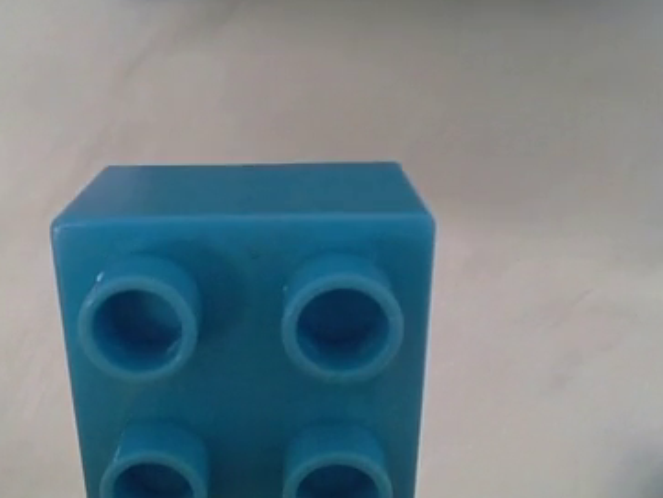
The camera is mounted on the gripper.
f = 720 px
Operator: What depth would a depth sensor at the camera report for the blue lego at x=247, y=401? Measure in millimetres.
Robot: 66 mm.
Operator: What depth would a depth sensor at the camera report for the spot at pixel x=454, y=452? Measure in millimetres.
Robot: 212 mm.
Operator: What depth would a depth sensor at the camera report for the spot at pixel x=658, y=76? Measure in millimetres.
Robot: 216 mm.
Operator: What depth would a depth sensor at the camera report for the spot at pixel x=583, y=304? Measure in millimetres.
Robot: 215 mm.
Operator: What depth would a depth sensor at the camera report for the spot at pixel x=594, y=460? Measure in millimetres.
Robot: 215 mm.
Operator: What depth would a depth sensor at the camera report for the spot at pixel x=142, y=283? Measure in millimetres.
Robot: 58 mm.
Operator: Which is closest to the camera between the spot at pixel x=228, y=237 and the spot at pixel x=515, y=140?
Robot: The spot at pixel x=228, y=237.
Operator: Between the blue lego at x=247, y=401 and the spot at pixel x=594, y=460, how far is it? Measure in millimetres.
Robot: 177 mm.
